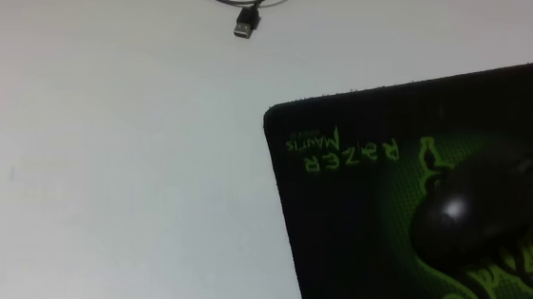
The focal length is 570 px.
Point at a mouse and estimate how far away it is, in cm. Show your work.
Pixel: (500, 197)
Endpoints: (460, 162), (502, 247)
Size in pixels = sqrt((502 - 460)^2 + (247 - 162)^2) = 95 px
True size: about 6.0 cm
Distance from the camera = focal length * true size / size in pixels = 570 * 6.0 / 95 = 36.0 cm
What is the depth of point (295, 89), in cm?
46.0
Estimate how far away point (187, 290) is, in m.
0.375
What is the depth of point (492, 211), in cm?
35.7
